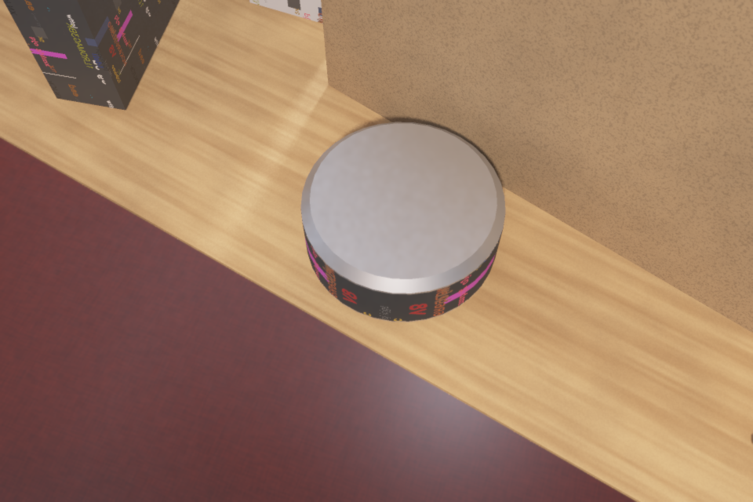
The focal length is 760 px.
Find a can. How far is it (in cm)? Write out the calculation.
Location: (402, 220)
Endpoints: (302, 222), (503, 222)
Span in the image = 503 - 302 = 201 px
Real span ≈ 8.2 cm
Depth = focal length · real span / span in the image = 760 · 8.2 / 201 = 31.0 cm
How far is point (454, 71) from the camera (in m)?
0.320
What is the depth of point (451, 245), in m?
0.302
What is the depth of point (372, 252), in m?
0.300
